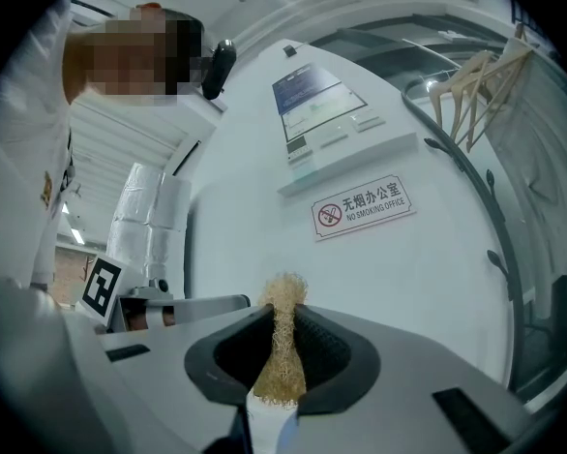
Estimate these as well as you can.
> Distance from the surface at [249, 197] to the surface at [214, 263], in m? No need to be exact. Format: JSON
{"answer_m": 0.32}
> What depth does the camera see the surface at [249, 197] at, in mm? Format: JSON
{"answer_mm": 570}
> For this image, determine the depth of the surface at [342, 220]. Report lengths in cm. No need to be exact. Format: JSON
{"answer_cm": 36}
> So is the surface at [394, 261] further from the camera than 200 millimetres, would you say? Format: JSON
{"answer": true}
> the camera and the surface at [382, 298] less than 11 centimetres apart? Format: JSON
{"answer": false}
